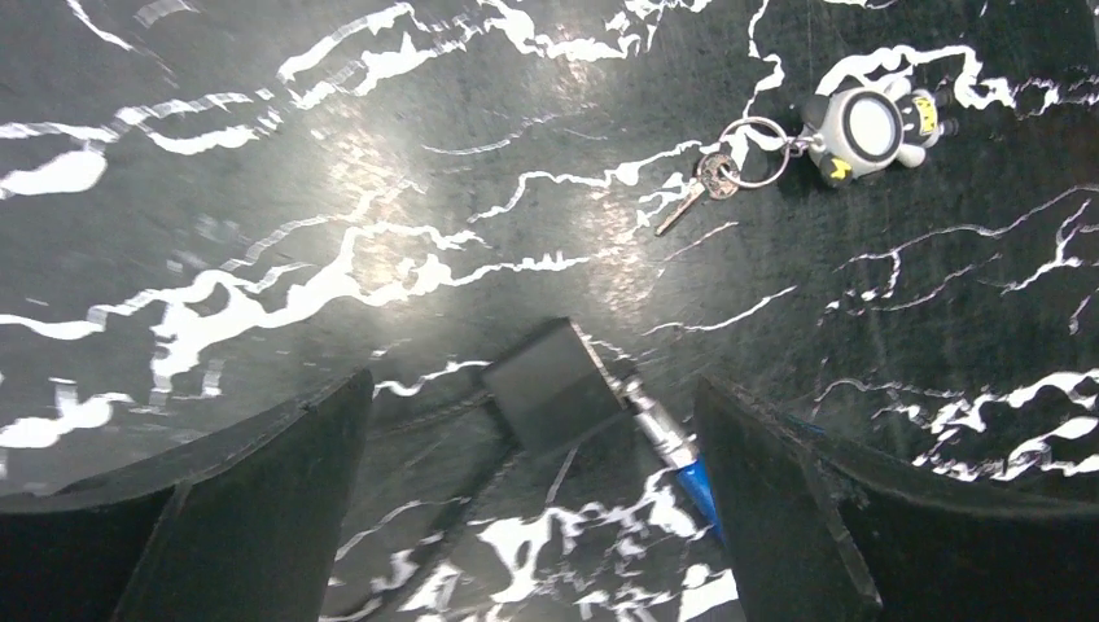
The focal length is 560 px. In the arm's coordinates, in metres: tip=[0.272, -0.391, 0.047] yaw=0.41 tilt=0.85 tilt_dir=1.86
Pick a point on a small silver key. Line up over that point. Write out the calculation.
Small silver key: pixel (687, 197)
Where the gripper would land: (522, 372)
Offset right in the picture ≈ 0.054 m
Offset up in the picture ≈ 0.055 m
Picture right, in the arm's axes = (cos(yaw), sin(yaw)) = (cos(0.41), sin(0.41)) = (0.917, 0.399)
Picture up, in the arm's axes = (-sin(yaw), cos(yaw)) = (-0.399, 0.917)
Move = offset right * picture right + offset up * picture up = 0.054 * (0.917, 0.399) + 0.055 * (-0.399, 0.917) = (0.028, 0.072) m
Goal = tip + move = (0.272, -0.391) + (0.028, 0.072) = (0.300, -0.319) m
Distance to move = sqrt(0.028^2 + 0.072^2) = 0.077 m
Already lined up (within 0.02 m)? 0.077 >= 0.02, so no
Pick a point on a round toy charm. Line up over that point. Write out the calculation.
Round toy charm: pixel (866, 131)
Where the gripper would land: (522, 372)
Offset right in the picture ≈ 0.103 m
Offset up in the picture ≈ 0.073 m
Picture right, in the arm's axes = (cos(yaw), sin(yaw)) = (cos(0.41), sin(0.41)) = (0.917, 0.399)
Picture up, in the arm's axes = (-sin(yaw), cos(yaw)) = (-0.399, 0.917)
Move = offset right * picture right + offset up * picture up = 0.103 * (0.917, 0.399) + 0.073 * (-0.399, 0.917) = (0.065, 0.108) m
Goal = tip + move = (0.272, -0.391) + (0.065, 0.108) = (0.337, -0.283) m
Distance to move = sqrt(0.065^2 + 0.108^2) = 0.126 m
Already lined up (within 0.02 m)? 0.126 >= 0.02, so no
